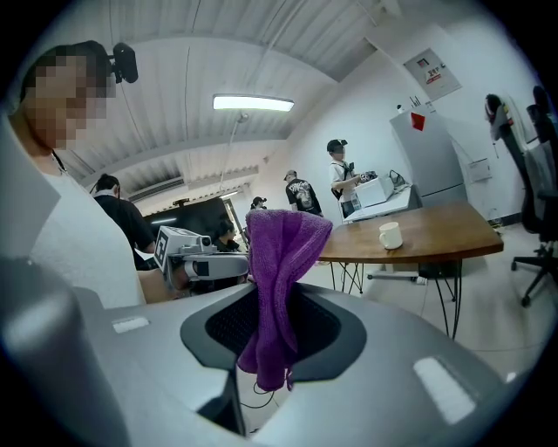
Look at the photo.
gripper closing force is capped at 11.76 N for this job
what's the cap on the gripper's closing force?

11.76 N

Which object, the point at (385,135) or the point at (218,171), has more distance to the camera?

the point at (218,171)

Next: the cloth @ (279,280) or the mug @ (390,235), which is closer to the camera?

the cloth

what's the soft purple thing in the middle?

a purple cloth

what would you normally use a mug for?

it's used for drinking things like coffee or tea.

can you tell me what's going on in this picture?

a gripper is holding a cloth in a bright white room, with several people standing around and a wooden table with a mug on it.

